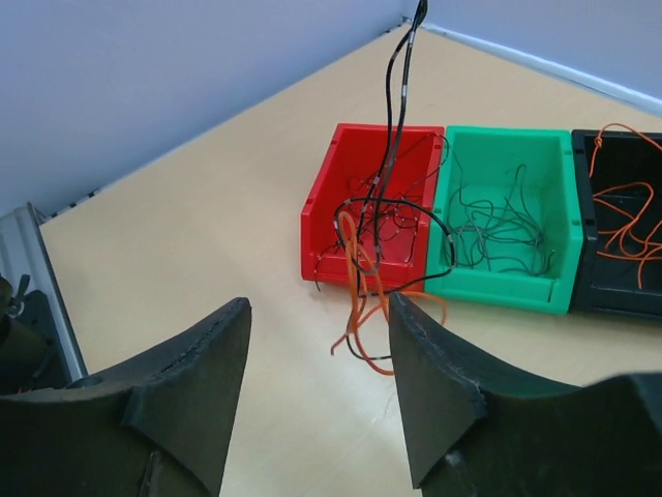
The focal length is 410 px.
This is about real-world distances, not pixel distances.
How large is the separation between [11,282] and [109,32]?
34.3cm

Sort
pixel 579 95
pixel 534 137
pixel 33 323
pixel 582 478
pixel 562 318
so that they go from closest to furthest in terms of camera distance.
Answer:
pixel 582 478 → pixel 562 318 → pixel 534 137 → pixel 33 323 → pixel 579 95

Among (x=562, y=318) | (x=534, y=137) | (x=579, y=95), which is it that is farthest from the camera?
(x=579, y=95)

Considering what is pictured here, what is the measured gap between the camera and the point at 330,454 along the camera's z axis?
1.069ft

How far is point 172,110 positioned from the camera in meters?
0.64

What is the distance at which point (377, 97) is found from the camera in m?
0.62

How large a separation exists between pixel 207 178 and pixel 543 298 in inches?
17.46

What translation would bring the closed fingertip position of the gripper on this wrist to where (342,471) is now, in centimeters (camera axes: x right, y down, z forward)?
(1.3, 15.2, 16.7)

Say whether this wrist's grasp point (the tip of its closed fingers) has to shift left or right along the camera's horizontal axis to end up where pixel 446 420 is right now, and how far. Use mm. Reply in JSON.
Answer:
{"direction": "right", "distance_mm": 24}

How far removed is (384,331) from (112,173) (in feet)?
1.70

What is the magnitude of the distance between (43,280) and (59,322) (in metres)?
0.08

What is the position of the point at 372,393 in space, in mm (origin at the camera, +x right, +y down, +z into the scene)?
(34, 122, 350)

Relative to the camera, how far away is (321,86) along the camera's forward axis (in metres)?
0.67

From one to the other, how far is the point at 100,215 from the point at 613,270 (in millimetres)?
612

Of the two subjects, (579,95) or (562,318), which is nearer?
(562,318)

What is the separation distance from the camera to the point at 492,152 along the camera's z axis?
0.43m

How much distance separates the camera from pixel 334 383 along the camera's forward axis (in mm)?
361

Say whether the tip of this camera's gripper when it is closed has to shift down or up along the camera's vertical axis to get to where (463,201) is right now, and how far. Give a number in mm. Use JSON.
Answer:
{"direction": "up", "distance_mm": 75}

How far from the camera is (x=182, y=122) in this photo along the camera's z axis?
2.177 feet

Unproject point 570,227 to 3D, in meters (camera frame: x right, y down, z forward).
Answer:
(0.191, -0.019, 0.327)

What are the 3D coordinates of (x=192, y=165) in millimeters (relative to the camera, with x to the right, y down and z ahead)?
(-205, -126, 595)

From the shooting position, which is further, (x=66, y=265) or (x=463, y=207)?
(x=66, y=265)

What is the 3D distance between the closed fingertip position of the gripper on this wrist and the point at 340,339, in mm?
245

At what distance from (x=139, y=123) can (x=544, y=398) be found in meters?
0.70

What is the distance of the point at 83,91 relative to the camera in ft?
1.83

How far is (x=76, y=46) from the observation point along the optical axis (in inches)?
20.61
